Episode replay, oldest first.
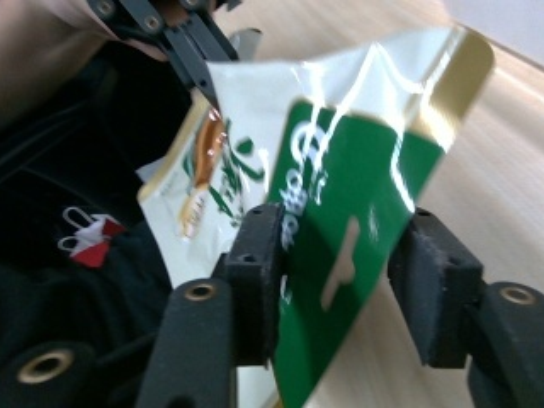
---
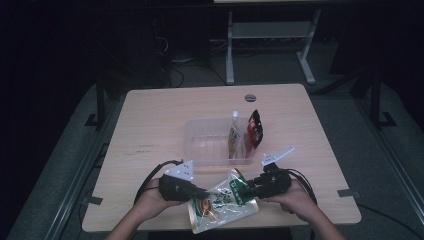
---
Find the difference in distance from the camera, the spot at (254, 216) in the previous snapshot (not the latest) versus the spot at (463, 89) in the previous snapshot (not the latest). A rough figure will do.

2 cm.

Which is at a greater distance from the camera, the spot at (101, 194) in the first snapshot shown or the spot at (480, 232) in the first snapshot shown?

Farther: the spot at (101, 194) in the first snapshot shown

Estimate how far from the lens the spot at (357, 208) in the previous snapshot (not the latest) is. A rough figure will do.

Roughly 8 cm from the viewpoint.

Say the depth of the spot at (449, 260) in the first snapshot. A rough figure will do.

The spot at (449, 260) in the first snapshot sits about 7 cm away.

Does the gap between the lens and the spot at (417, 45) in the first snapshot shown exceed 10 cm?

no

